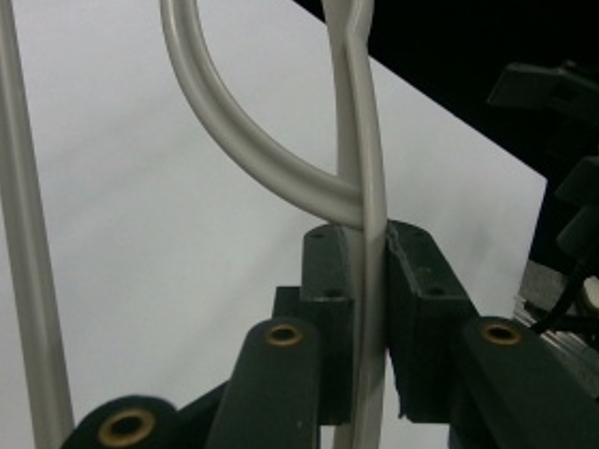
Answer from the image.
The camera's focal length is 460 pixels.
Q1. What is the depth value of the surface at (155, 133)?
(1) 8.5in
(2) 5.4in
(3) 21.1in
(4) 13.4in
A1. 4

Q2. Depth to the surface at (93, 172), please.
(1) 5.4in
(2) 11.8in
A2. 2

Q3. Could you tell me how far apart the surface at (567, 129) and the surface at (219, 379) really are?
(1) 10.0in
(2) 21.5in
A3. 1

